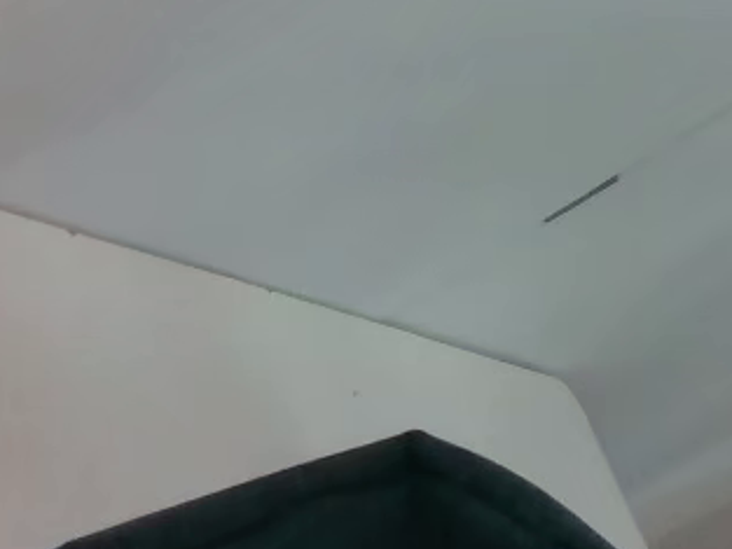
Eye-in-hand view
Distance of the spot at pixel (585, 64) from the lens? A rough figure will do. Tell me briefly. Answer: It's 55 centimetres away.
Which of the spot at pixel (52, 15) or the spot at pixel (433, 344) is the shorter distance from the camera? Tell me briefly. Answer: The spot at pixel (52, 15) sits closer.
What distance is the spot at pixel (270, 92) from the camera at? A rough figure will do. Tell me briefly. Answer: About 49 centimetres.
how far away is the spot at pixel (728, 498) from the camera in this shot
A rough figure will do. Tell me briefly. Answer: Roughly 146 centimetres.
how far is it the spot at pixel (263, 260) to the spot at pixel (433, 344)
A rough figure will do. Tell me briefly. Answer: It's about 19 centimetres.
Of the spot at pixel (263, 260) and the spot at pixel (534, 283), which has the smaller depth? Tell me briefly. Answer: Looks like the spot at pixel (263, 260).
